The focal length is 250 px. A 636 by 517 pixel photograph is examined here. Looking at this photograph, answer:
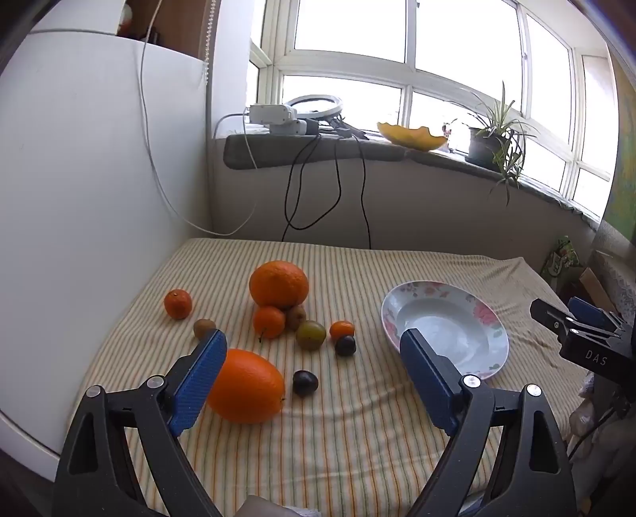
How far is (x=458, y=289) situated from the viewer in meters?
0.313

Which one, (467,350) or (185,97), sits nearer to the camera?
(467,350)

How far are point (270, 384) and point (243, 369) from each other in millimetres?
24

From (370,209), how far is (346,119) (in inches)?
33.34

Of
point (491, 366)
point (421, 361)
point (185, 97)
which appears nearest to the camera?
point (421, 361)

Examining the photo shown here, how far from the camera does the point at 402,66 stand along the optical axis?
88.9 cm

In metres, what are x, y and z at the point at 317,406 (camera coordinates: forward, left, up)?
(0.199, -0.004, -0.131)

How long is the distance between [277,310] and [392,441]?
186mm

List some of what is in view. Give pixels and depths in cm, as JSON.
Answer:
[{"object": "small tangerine", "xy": [341, 329], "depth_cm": 26.7}, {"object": "oval orange", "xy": [249, 388], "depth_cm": 16.0}, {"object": "lone mandarin", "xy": [178, 304], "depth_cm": 26.9}, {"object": "big round orange", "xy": [279, 284], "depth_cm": 27.1}, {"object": "green plum", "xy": [310, 335], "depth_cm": 25.2}]

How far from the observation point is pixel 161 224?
36.6 centimetres

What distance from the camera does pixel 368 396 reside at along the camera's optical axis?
0.683 ft

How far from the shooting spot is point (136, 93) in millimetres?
216

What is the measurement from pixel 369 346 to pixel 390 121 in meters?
1.265

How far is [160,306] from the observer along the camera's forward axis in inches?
11.51

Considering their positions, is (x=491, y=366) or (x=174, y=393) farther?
(x=491, y=366)

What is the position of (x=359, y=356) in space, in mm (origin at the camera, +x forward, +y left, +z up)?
(252, -50, -101)

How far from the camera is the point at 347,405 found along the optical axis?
200 mm

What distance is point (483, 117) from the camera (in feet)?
3.233
